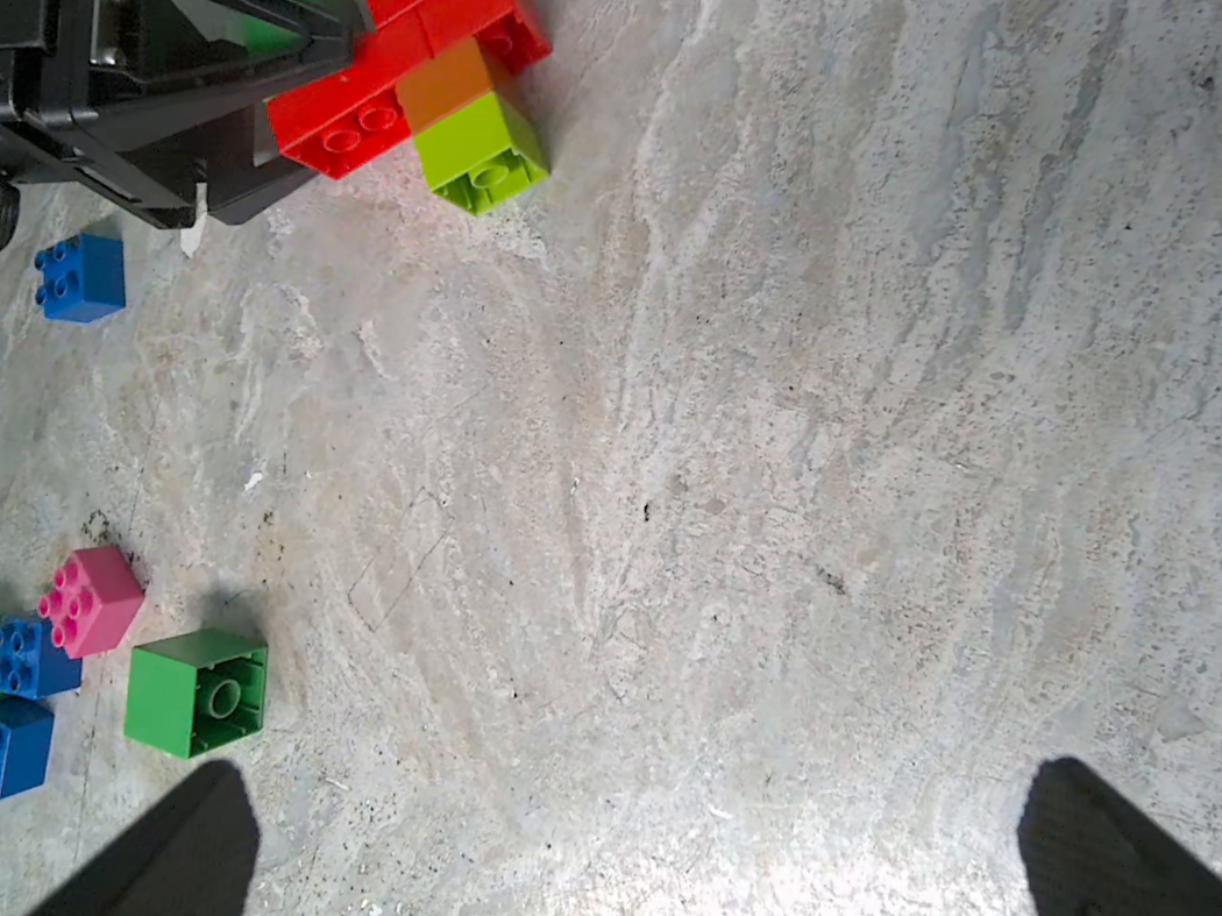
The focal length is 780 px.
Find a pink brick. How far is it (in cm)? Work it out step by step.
Position in the image: (90, 605)
Edge pixels: (68, 559), (114, 648)
Size in pixels = √((114 - 68)² + (648 - 559)²) = 100 px
Actual size ≈ 4.2 cm
Depth = focal length · actual size / size in pixels = 780 · 4.2 / 100 = 32.8 cm
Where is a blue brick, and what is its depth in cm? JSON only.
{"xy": [82, 270], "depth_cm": 36.2}
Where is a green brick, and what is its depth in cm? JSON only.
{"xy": [198, 677], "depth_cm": 29.2}
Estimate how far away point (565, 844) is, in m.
0.253
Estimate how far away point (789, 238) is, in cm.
24.1
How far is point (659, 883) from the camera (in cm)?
23.9
